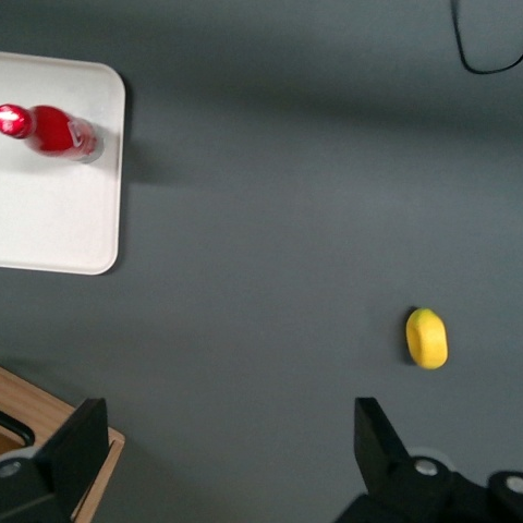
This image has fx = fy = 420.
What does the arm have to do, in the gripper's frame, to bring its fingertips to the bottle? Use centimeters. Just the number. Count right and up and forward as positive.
-18.9, 14.7, 27.0
